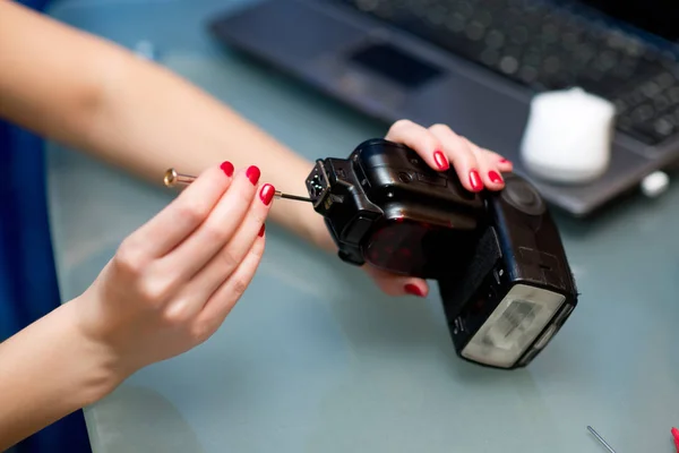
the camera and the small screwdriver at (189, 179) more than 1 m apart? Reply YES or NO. NO
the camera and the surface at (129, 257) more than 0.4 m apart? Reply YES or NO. YES
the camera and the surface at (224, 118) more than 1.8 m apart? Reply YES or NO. NO
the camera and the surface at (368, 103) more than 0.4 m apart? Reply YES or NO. YES
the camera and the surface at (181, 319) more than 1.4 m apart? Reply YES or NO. NO
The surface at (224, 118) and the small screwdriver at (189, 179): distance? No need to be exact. Approximately 8 in
